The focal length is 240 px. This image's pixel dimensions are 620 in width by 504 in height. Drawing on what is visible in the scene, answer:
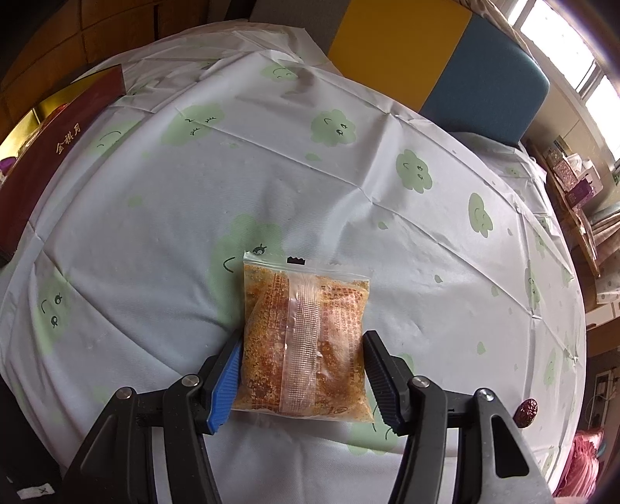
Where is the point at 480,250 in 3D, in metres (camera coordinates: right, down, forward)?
(0.175, -0.020, 0.189)

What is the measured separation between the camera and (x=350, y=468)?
0.098m

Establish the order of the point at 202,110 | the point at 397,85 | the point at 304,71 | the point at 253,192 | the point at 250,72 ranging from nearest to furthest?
the point at 253,192 → the point at 202,110 → the point at 250,72 → the point at 304,71 → the point at 397,85

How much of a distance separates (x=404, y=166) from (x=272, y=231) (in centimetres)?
15.3

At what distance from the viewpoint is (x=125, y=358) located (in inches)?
3.76

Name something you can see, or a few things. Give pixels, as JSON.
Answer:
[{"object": "red date", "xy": [527, 411]}]

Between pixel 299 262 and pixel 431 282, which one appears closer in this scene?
pixel 299 262

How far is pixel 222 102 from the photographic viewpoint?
0.185 metres

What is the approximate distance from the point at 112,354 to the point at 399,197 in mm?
233

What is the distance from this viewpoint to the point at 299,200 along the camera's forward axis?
0.158m

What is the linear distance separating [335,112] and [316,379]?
9.68 inches

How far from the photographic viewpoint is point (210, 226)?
0.448 ft

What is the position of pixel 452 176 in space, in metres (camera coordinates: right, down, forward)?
(0.170, -0.108, 0.221)

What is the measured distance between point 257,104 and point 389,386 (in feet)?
0.821

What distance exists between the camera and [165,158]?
0.483 ft

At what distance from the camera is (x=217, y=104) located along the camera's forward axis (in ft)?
0.598

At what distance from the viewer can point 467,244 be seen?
18.7 centimetres

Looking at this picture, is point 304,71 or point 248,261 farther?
point 304,71
